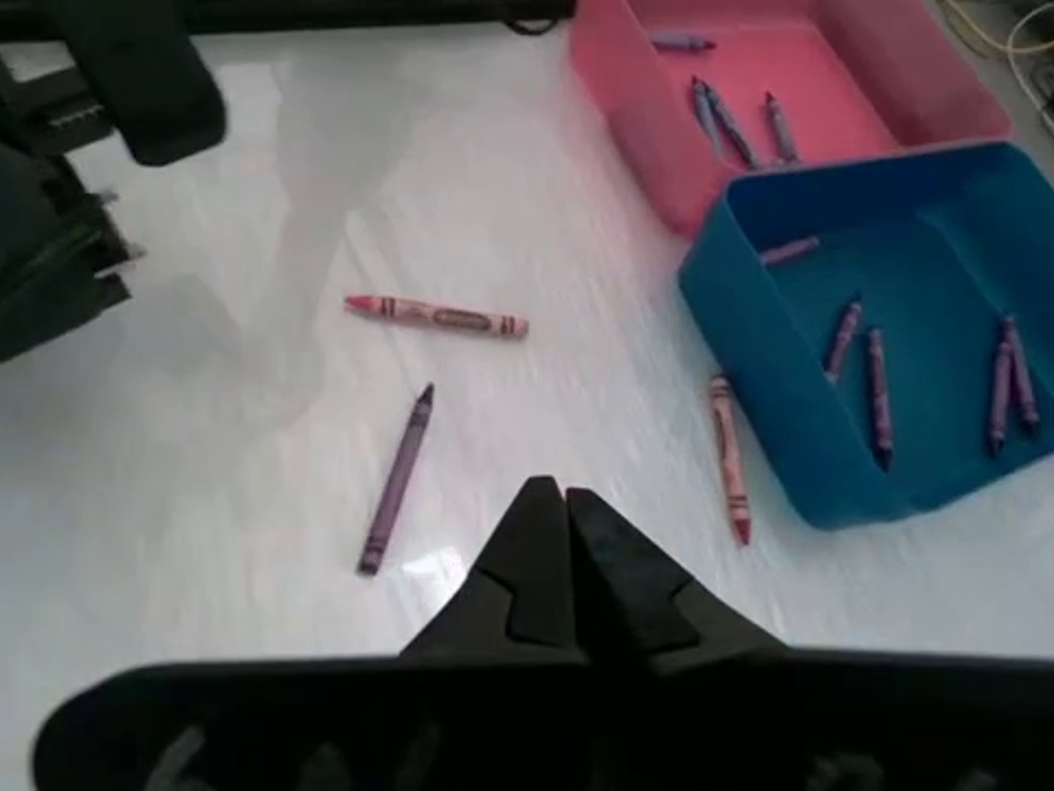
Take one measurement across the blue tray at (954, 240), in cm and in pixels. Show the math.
Actual size ≈ 20.2 cm
Edges: (860, 163), (1001, 476)
Size in the image = sqrt((1001 - 860)^2 + (476 - 163)^2) = 343 px
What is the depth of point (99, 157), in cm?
34.8
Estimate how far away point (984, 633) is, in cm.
37.1
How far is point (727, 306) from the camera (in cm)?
37.4
